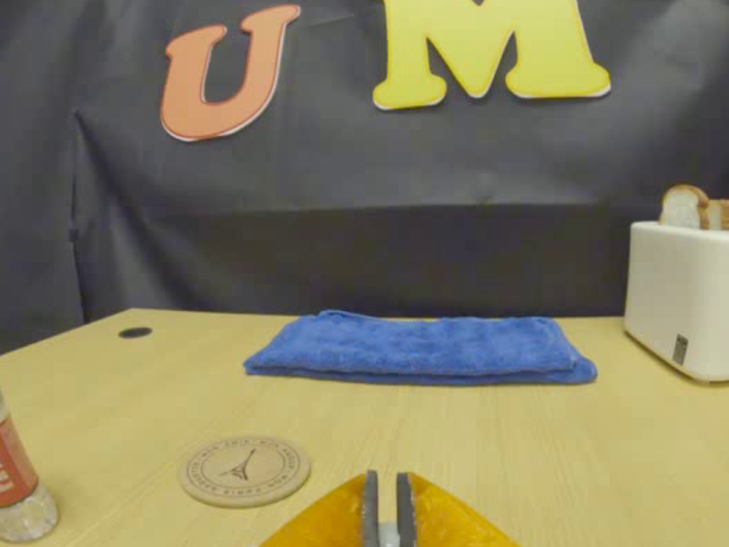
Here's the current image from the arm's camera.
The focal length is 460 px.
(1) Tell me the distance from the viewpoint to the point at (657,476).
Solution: Its depth is about 22.4 centimeters.
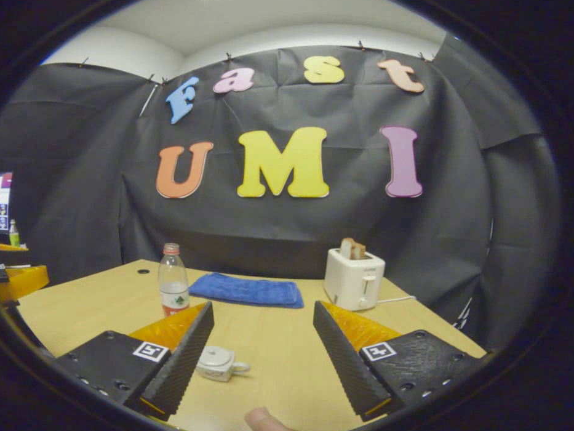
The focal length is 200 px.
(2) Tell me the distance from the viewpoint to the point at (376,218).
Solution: Its depth is about 66.3 centimeters.
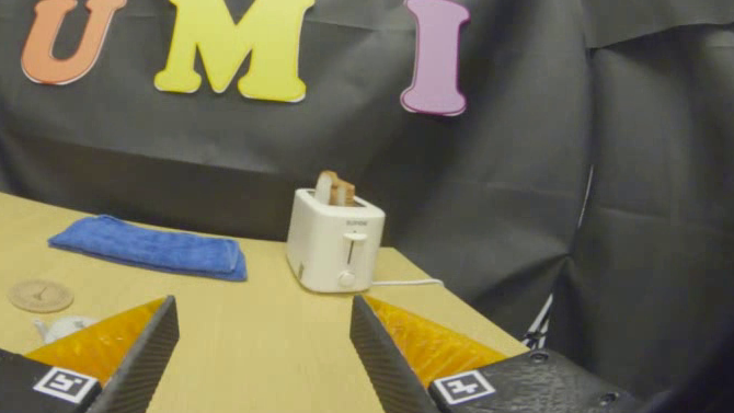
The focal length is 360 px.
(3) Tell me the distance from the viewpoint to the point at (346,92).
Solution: Its depth is about 70.6 centimeters.
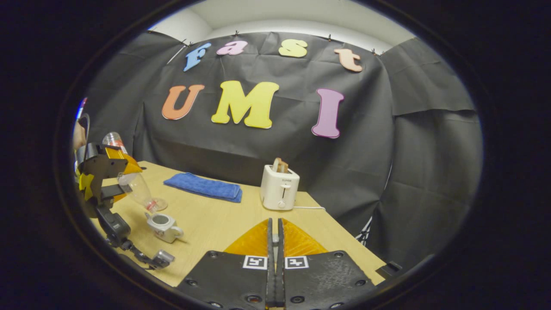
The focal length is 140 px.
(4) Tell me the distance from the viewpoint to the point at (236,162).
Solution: Its depth is about 72.4 centimeters.
